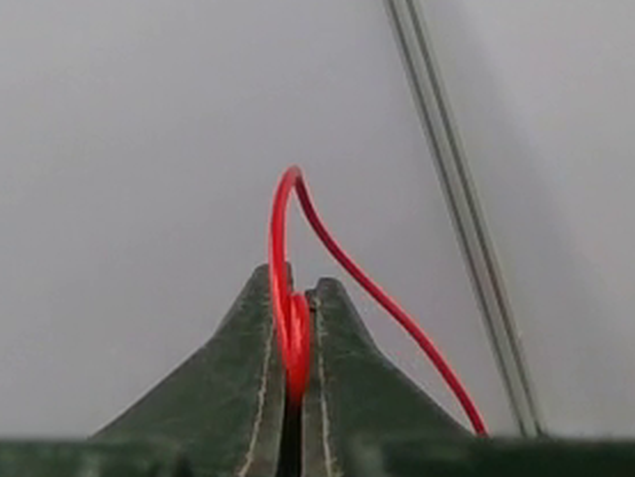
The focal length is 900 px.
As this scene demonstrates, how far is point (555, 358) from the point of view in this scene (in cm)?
112.1

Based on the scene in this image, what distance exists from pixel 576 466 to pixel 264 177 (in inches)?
36.89

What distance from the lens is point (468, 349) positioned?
1145 mm

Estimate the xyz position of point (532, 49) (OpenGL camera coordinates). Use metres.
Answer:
(0.223, 0.196, -0.918)

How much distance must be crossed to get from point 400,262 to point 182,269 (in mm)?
276

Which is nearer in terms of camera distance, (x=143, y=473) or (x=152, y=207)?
(x=143, y=473)

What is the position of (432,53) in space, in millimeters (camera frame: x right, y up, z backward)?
(134, 217, -1044)

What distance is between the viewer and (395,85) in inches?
41.10

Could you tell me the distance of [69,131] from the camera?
86.3 centimetres

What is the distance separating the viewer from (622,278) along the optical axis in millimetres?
966

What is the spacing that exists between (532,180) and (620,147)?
13.7 cm

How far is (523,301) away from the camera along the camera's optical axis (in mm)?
1117

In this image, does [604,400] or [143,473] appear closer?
[143,473]

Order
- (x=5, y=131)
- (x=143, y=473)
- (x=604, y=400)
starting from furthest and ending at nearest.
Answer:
(x=604, y=400), (x=5, y=131), (x=143, y=473)

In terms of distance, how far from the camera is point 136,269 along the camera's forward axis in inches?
35.63

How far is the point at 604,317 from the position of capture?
1018 mm

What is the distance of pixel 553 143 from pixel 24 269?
555 millimetres
